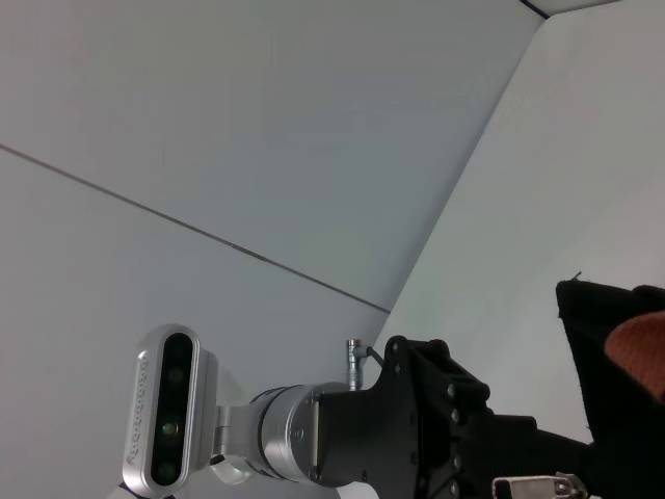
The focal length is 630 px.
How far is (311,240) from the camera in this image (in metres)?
0.75

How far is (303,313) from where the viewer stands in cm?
77.1

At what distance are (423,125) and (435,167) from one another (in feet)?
0.18

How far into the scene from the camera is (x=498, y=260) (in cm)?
62.5

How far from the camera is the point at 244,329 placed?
2.465 ft

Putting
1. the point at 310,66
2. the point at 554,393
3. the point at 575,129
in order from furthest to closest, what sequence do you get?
1. the point at 310,66
2. the point at 575,129
3. the point at 554,393

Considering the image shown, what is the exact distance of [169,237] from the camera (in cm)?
69.8

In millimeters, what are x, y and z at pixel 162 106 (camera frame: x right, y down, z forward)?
(-186, -152, 663)

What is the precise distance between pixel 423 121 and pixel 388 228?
0.14m

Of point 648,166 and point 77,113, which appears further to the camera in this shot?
point 77,113

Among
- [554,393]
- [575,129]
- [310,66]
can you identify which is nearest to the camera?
[554,393]

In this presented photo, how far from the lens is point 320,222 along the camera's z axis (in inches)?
29.49

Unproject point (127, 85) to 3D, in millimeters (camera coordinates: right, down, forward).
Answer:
(-217, -169, 648)

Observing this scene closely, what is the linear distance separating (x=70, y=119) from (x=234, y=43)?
0.606 feet

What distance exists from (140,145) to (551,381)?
0.46m

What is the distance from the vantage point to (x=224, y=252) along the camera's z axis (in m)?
0.72

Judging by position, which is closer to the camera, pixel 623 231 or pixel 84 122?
pixel 623 231

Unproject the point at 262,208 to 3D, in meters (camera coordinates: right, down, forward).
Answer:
(-0.089, -0.049, 0.723)

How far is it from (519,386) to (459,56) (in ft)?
1.34

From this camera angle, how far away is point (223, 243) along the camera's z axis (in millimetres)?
720

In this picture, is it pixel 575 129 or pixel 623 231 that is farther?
pixel 575 129

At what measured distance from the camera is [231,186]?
2.315 ft
